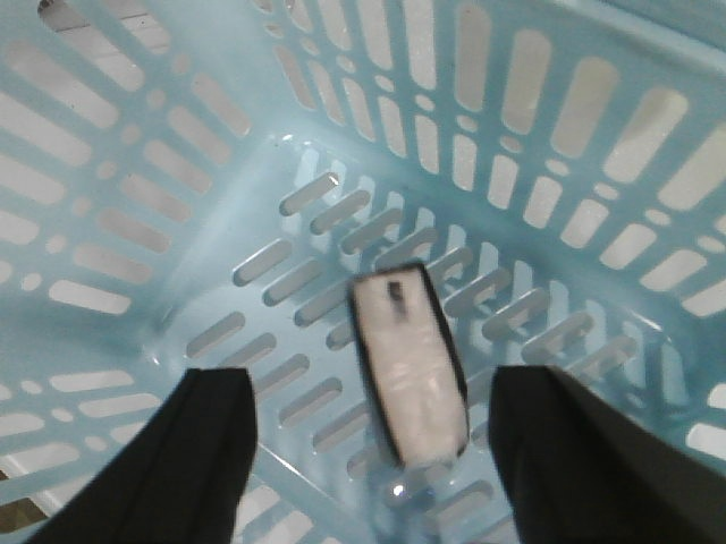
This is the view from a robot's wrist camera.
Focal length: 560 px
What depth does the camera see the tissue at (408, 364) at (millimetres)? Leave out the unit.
179
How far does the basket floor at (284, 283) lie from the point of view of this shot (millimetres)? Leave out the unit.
310
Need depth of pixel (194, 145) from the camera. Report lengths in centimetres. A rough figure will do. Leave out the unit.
28
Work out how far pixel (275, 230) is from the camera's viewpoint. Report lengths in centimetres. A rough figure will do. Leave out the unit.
32
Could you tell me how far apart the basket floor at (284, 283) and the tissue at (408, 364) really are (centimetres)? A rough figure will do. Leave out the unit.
15
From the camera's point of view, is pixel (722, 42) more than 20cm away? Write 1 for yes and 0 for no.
0
